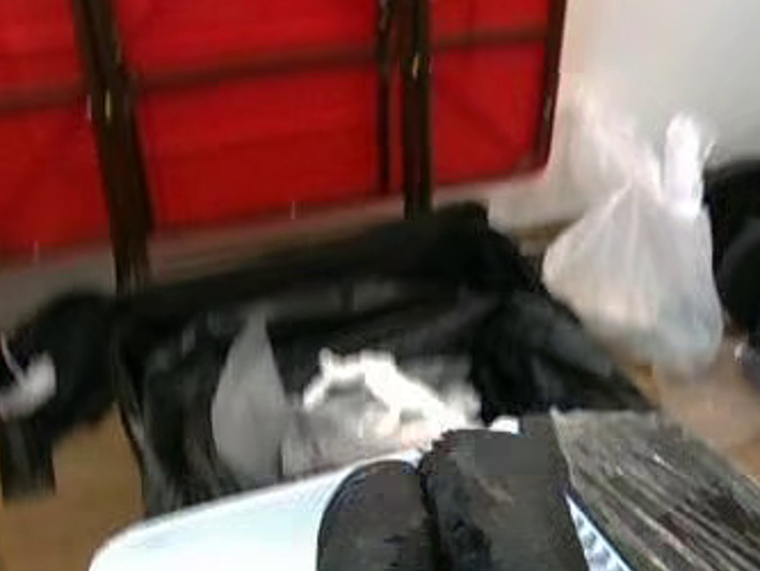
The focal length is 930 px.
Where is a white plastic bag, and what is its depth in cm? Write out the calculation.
Pixel: (631, 266)
Edges: (623, 352), (660, 150)
Apparent size = sqrt((660 - 623)^2 + (352 - 150)^2) = 205 px
Actual size: about 29.0 cm
Distance = focal length * actual size / apparent size = 930 * 29.0 / 205 = 131.6 cm
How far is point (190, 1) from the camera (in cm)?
109.7
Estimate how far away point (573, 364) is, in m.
0.961
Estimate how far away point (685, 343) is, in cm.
126.8
